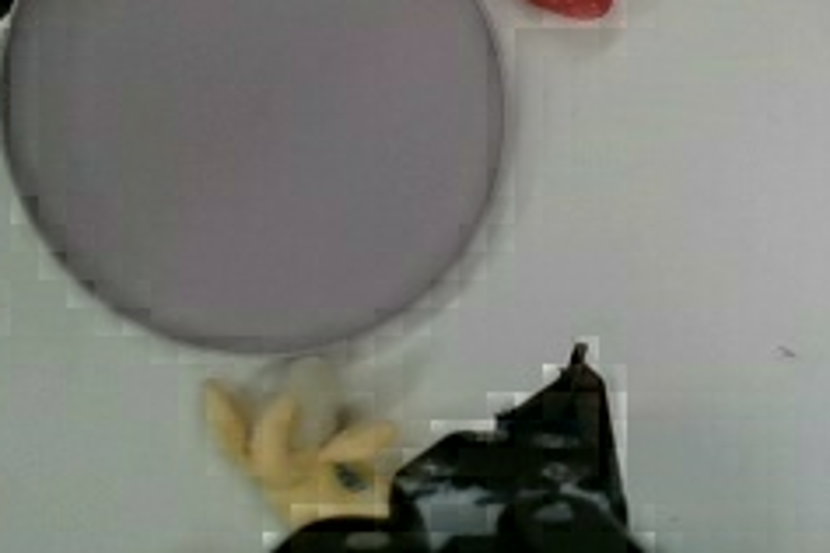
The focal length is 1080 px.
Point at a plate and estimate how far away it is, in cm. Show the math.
Location: (250, 96)
Endpoints: (1, 101), (502, 101)
Span in the image = 502 − 1 = 501 px
Actual span ≈ 23.8 cm
Distance from the camera = focal length × actual span / span in the image = 1080 × 23.8 / 501 = 51.3 cm
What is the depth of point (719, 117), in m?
0.561
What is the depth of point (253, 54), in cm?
54.6
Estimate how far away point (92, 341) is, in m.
0.552
